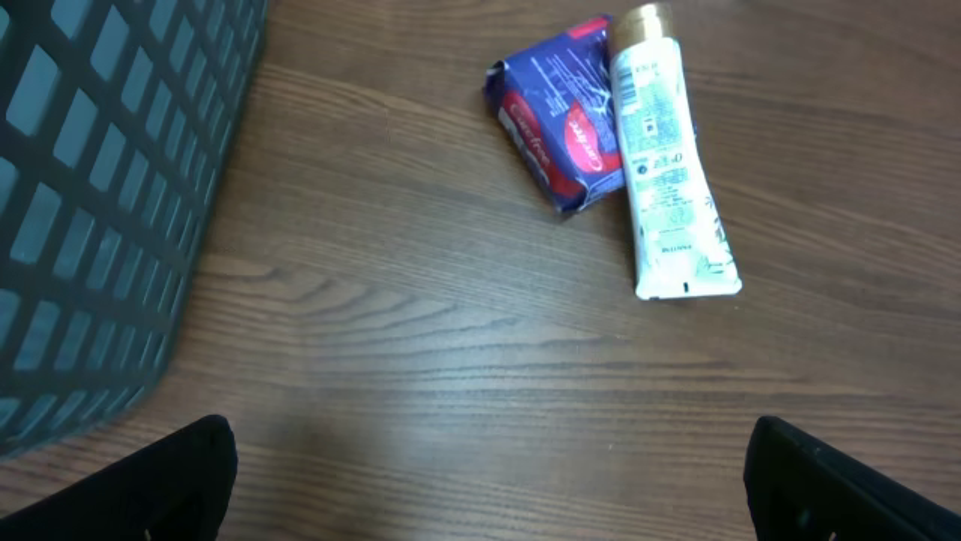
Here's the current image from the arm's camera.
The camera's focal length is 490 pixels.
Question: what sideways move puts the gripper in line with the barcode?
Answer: Right by 10.1 centimetres.

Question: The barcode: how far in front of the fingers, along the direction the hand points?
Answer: Roughly 30.1 centimetres.

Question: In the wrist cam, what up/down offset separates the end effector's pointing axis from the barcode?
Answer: Up by 4.6 centimetres.

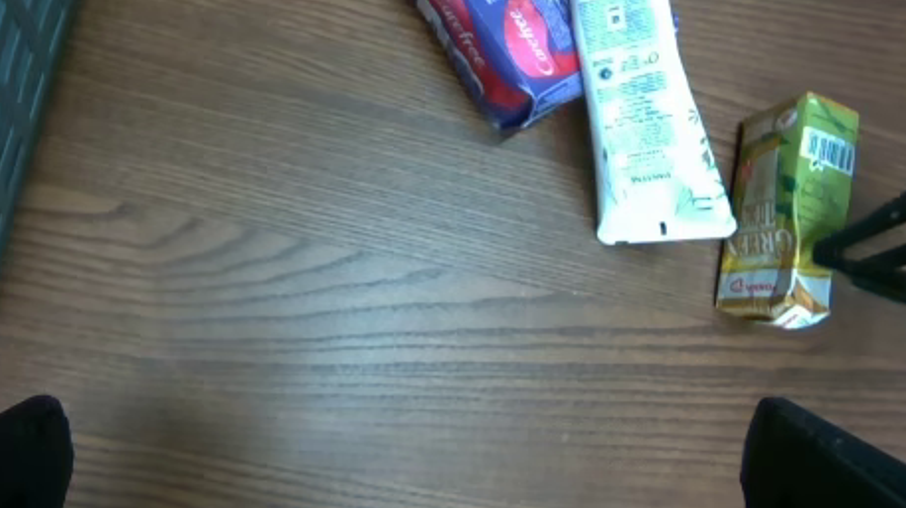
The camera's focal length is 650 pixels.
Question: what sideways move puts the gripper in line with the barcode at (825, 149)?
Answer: Right by 25.1 centimetres.

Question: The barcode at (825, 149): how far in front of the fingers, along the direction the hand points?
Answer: Roughly 28.1 centimetres.

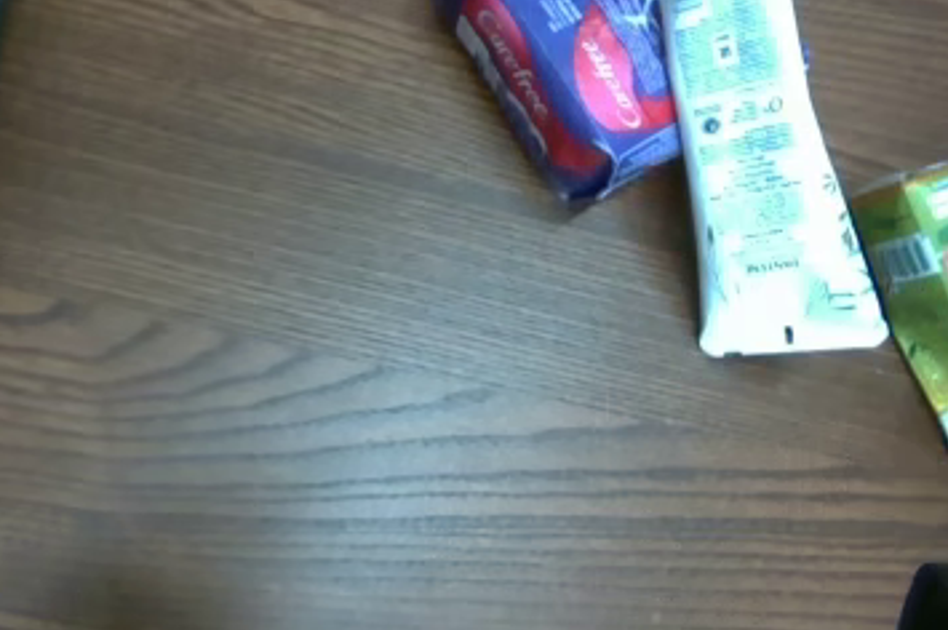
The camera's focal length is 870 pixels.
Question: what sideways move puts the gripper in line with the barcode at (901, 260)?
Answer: Right by 21.6 centimetres.

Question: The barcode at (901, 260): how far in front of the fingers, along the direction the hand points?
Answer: Roughly 29.3 centimetres.

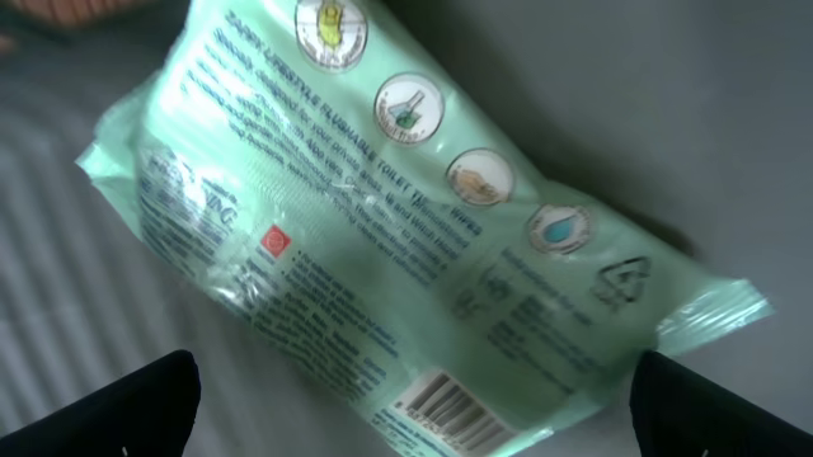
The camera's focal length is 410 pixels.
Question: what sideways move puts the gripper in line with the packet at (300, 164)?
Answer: Left by 2.0 centimetres.

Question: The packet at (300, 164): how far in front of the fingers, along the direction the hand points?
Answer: Roughly 0.8 centimetres.

